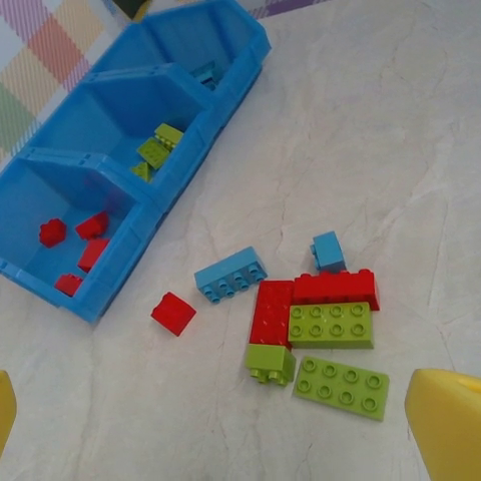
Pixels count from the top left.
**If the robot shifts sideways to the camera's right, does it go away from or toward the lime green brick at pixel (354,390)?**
toward

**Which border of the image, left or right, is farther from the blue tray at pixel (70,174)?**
right

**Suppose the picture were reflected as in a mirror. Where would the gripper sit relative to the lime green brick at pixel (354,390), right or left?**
right

